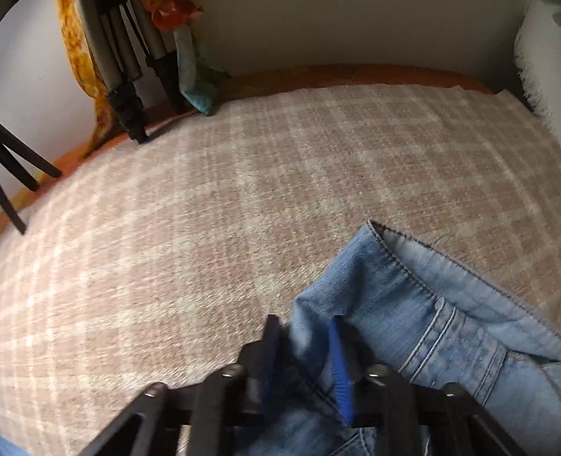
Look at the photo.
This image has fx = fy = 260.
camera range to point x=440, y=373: 3.9 inches
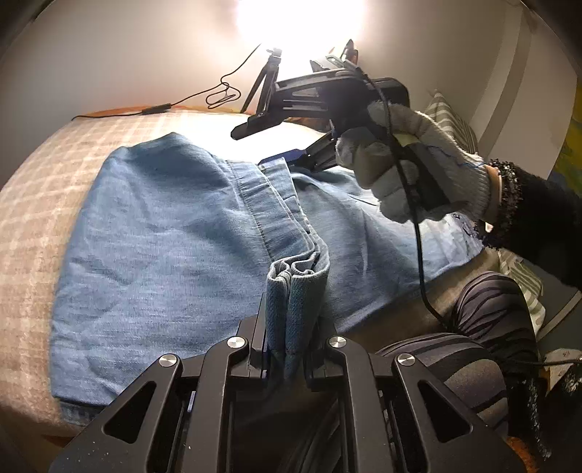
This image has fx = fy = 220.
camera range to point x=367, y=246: 7.0 inches
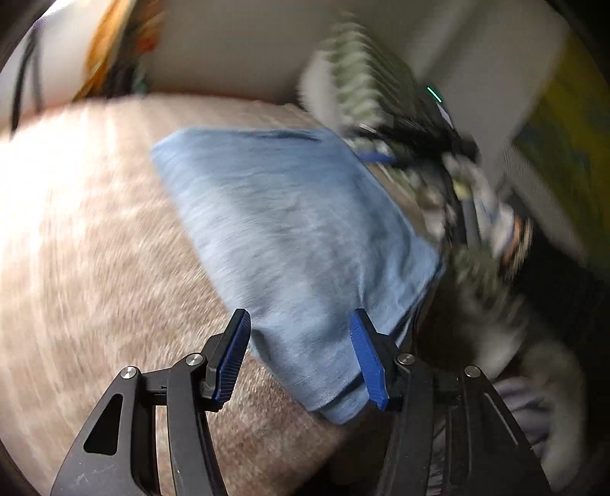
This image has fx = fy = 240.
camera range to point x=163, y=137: 8.5 inches
